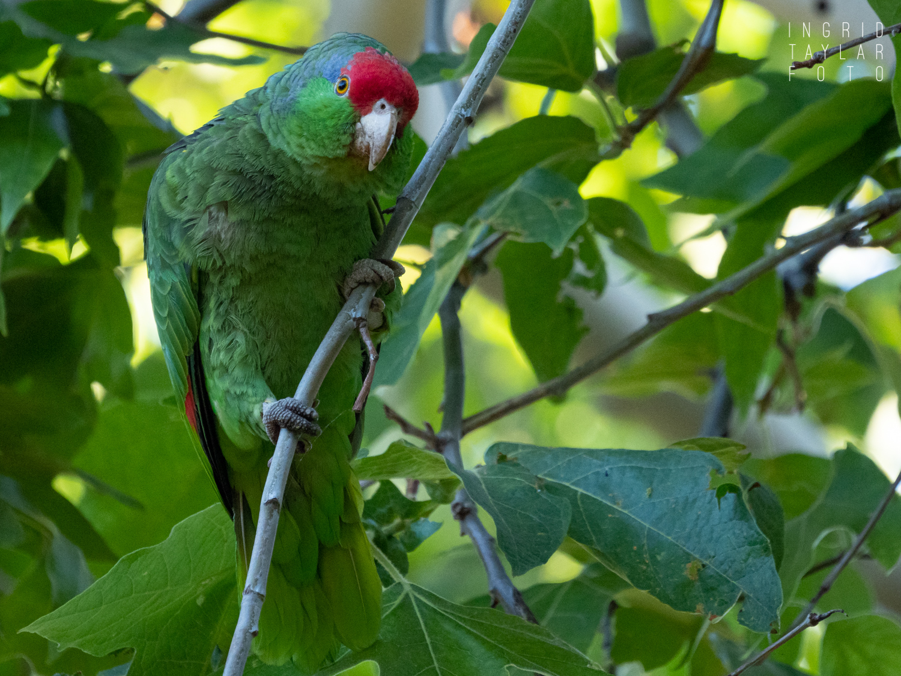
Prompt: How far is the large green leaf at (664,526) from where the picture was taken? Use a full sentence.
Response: Along the camera's viewing axis, the large green leaf at (664,526) is 59cm out.

